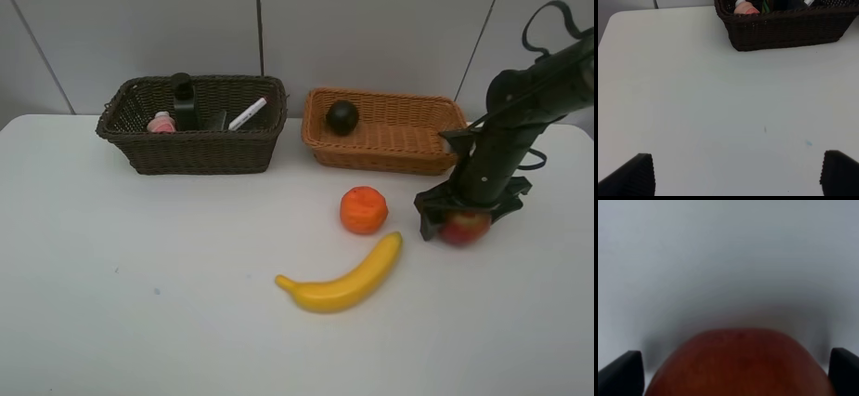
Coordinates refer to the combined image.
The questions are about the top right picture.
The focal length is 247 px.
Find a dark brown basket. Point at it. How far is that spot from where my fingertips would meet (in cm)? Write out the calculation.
Where the fingertips would meet: pixel (737, 159), depth ≈ 12.4 cm
Dark brown basket: pixel (785, 29), depth ≈ 46.3 cm
Forward = object depth − fingertip depth = 46.3 − 12.4 = 33.9 cm
Right of the fingertips ≈ 9.8 cm
Down from the fingertips ≈ -16.1 cm
Total distance = √(forward² + right² + down²) = √(33.9² + 9.8² + (-16.1)²) = 38.8 cm
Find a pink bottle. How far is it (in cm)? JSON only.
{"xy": [745, 7], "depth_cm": 49.1}
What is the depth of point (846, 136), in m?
0.398
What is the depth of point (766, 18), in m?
0.425
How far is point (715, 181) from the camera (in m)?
0.353
